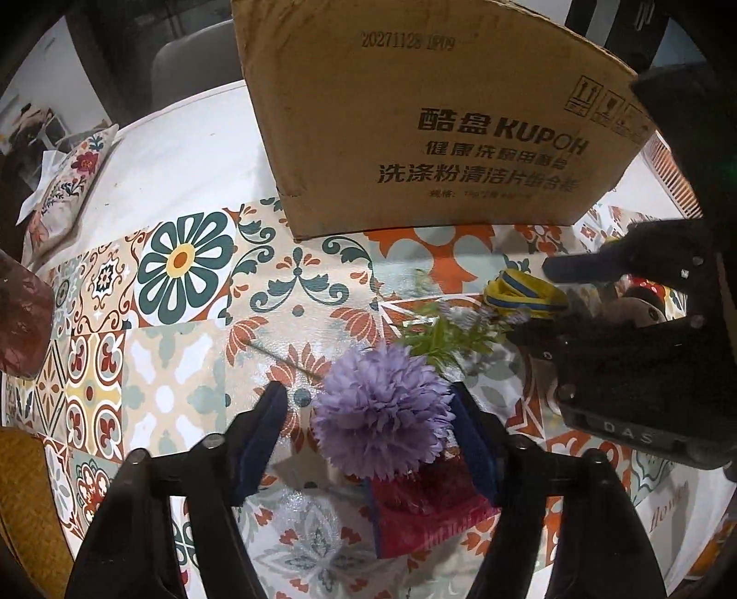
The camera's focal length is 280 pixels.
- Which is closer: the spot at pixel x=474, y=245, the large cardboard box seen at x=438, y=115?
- The nearer one is the large cardboard box seen at x=438, y=115.
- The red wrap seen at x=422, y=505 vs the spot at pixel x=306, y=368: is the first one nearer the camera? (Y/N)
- Y
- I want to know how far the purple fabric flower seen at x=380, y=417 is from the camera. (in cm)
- About 9.1 centimetres.
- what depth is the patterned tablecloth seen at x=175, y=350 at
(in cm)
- I'd estimate 15.1 centimetres.
